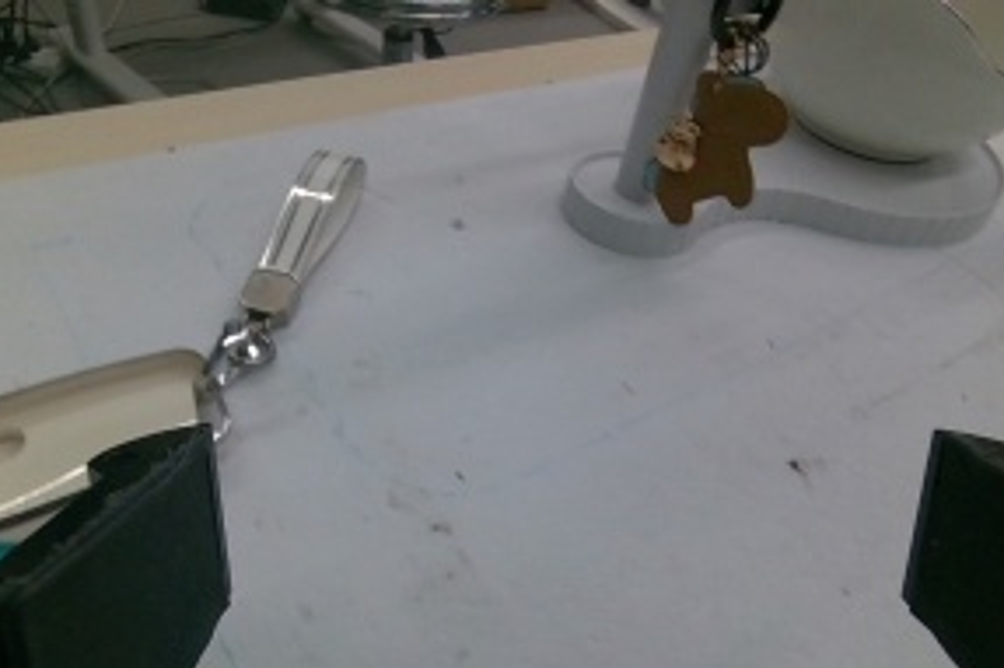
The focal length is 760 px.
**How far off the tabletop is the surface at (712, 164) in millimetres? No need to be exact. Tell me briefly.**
The surface at (712, 164) is 42 millimetres above the tabletop.

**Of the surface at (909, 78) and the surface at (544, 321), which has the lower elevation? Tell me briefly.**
The one that's lower is the surface at (544, 321).

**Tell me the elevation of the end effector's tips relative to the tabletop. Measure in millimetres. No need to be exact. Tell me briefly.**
The tool tip's height over the tabletop is 83 millimetres.

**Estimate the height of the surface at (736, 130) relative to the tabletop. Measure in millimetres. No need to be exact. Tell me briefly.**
Relative to the tabletop, the height of the surface at (736, 130) is 56 millimetres.

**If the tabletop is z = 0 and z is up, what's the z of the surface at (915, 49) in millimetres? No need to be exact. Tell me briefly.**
Relative to the tabletop, the height of the surface at (915, 49) is 71 millimetres.

